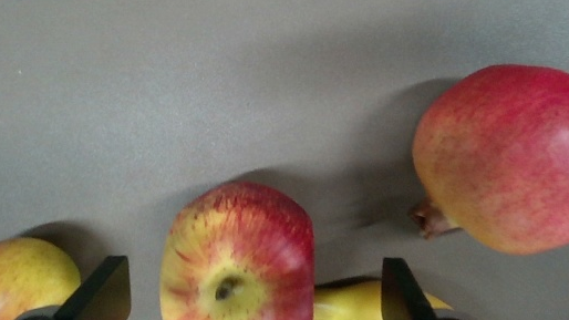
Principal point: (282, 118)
In inches, what are the coordinates of the apple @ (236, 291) in a camera-aligned frame (x right, y up, z backward) whose origin is the gripper's fingertip point? [-0.3, -0.2, 0.0]
Give the position of the banana in the camera frame (x right, y up, z backward), in inches. [1.2, -3.5, -8.0]
